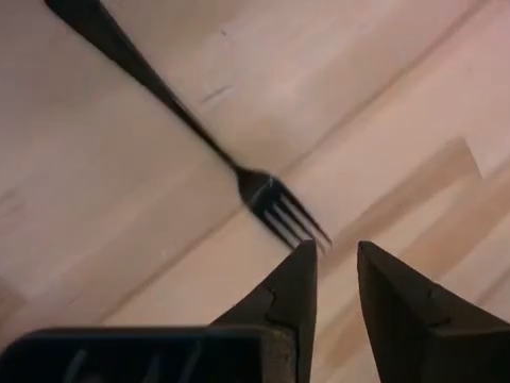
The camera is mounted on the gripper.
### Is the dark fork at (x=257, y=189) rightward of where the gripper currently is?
no

